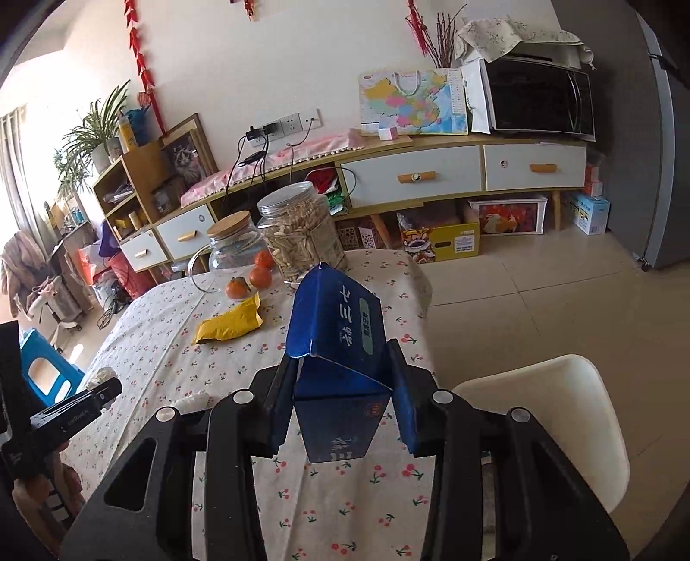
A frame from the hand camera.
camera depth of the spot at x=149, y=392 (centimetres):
30.3
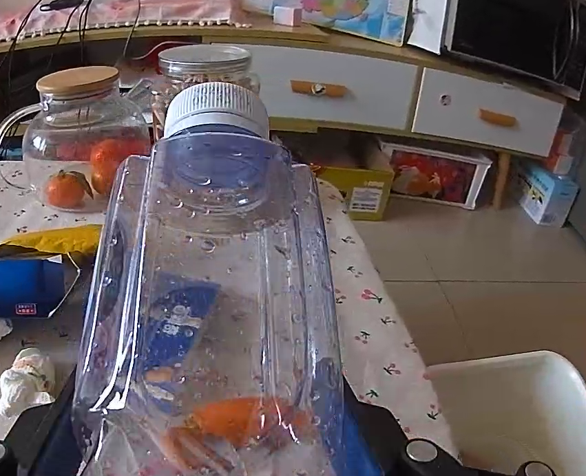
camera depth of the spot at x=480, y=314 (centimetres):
82.5
